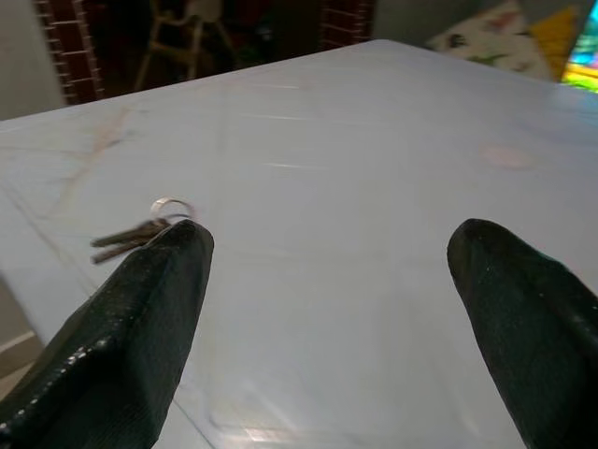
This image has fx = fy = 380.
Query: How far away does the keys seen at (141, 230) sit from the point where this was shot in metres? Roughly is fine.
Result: 0.24
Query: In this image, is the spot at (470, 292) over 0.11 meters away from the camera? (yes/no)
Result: No
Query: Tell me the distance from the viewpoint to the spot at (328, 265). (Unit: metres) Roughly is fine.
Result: 0.23
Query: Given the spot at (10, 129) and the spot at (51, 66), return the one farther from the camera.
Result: spot at (51, 66)
